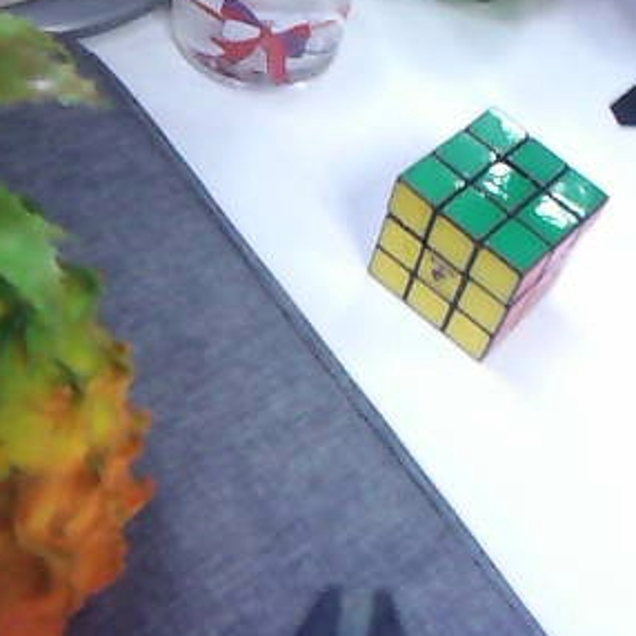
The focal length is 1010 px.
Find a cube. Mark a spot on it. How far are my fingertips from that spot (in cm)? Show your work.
Where the fingertips would meet: at (356, 605), depth ≈ 9.5 cm
Cube: at (488, 214), depth ≈ 33.9 cm
Ahead = object depth − fingertip depth = 33.9 − 9.5 = 24.4 cm
Right of the fingertips ≈ 2.0 cm
Down from the fingertips ≈ -3.3 cm
Straight-line distance = √(ahead² + right² + down²) = √(24.4² + 2.0² + (-3.3)²) = 24.7 cm
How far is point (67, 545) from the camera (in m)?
0.213
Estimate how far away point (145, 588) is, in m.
0.271
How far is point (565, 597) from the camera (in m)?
0.323
